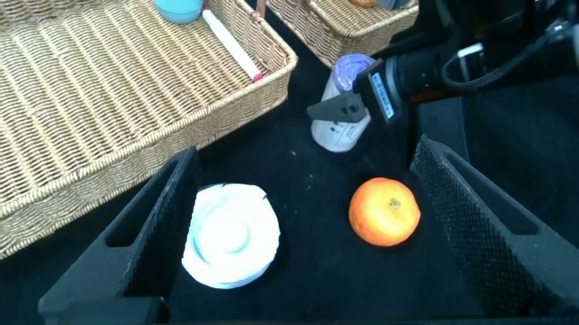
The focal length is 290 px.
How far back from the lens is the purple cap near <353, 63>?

Maybe 12.1 in.

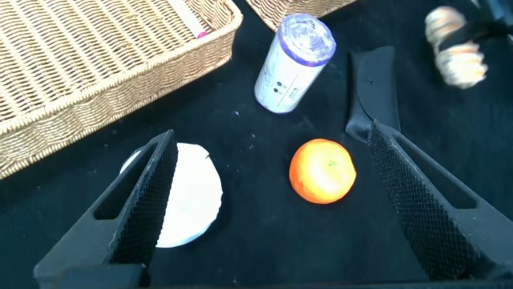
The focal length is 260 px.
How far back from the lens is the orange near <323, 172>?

Maybe 11.1 in.

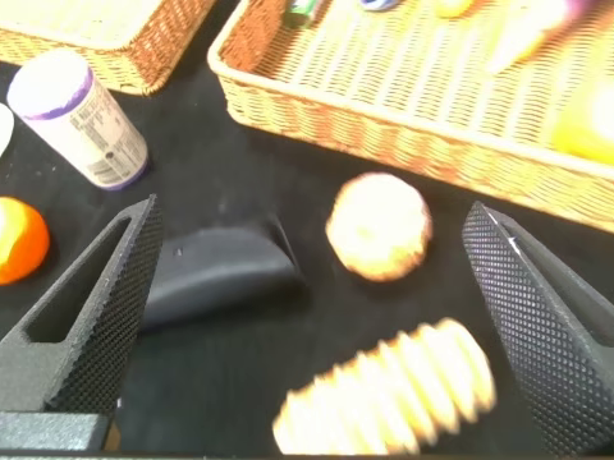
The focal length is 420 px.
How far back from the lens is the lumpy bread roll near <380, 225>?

Maybe 11.4 in.

